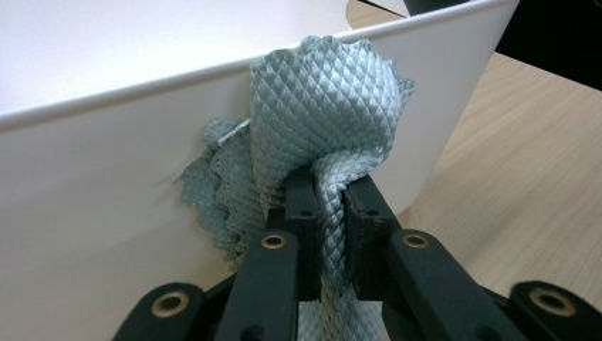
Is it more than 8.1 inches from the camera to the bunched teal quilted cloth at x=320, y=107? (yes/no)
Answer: no
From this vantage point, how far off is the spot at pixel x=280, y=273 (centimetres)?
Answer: 6.0 centimetres, roughly.
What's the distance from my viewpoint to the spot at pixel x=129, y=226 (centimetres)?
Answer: The camera is 9.5 centimetres from the spot at pixel x=129, y=226.
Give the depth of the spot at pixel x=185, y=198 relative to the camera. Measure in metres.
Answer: 0.099 metres or so.
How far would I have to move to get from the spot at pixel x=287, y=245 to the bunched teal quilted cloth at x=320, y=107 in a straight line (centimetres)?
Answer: ~4.1 centimetres
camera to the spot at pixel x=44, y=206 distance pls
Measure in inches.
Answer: The spot at pixel x=44, y=206 sits about 3.0 inches away.
